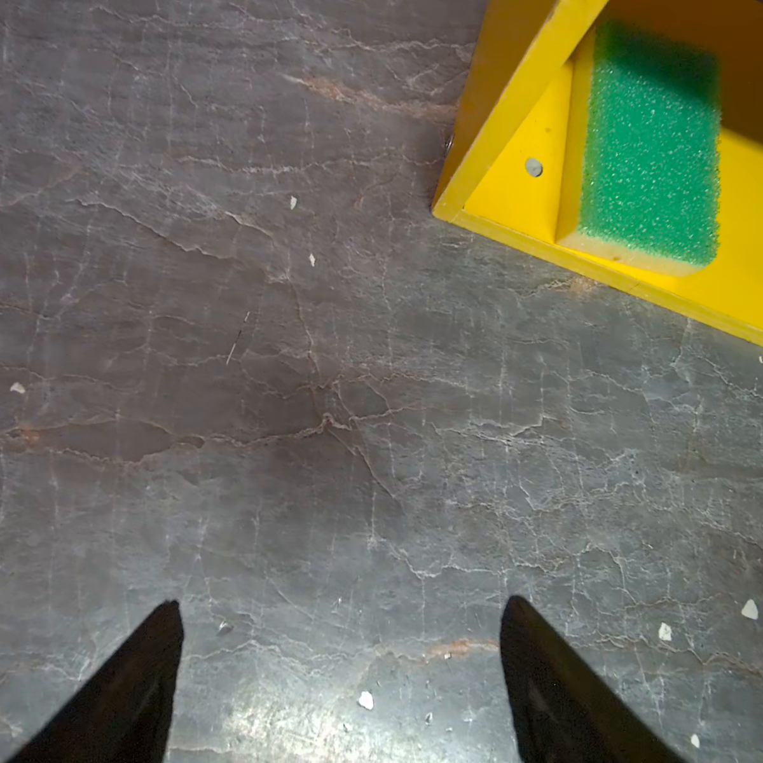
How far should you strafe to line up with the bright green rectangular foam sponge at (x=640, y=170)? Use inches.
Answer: right 5.6
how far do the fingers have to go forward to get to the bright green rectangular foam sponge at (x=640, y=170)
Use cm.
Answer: 16.1
